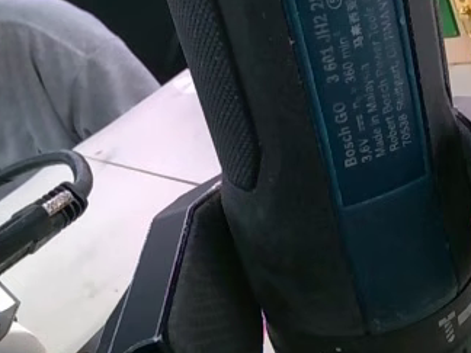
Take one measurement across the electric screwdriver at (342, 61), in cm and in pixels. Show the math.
True size ≈ 3.0 cm
Endpoints: (199, 96), (441, 38)
Size in pixels = √((441 - 199)² + (96 - 38)²) = 249 px
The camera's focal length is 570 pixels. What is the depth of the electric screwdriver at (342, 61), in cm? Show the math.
Distance = focal length · true size / size in pixels = 570 · 3.0 / 249 = 6.9 cm
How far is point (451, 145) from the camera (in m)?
0.075
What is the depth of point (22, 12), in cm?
83.0
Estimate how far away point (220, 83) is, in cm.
6.6
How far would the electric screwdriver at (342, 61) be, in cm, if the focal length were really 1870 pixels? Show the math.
Distance = focal length · true size / size in pixels = 1870 · 3.0 / 249 = 22.5 cm
